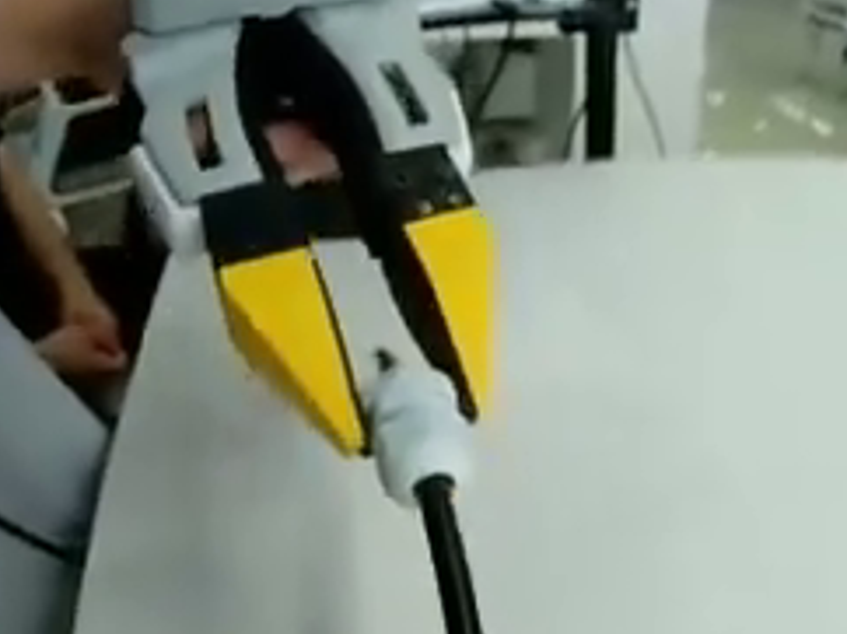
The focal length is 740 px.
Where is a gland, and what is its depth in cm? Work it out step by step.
Location: (421, 425)
Edges: (372, 450), (456, 408)
Span in the image = √((456 − 372)² + (450 − 408)²) = 94 px
Physical span ≈ 2.0 cm
Depth = focal length × physical span / span in the image = 740 × 2.0 / 94 = 15.7 cm
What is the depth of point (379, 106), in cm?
18.4
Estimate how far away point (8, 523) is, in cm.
26.3
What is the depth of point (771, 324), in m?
0.399
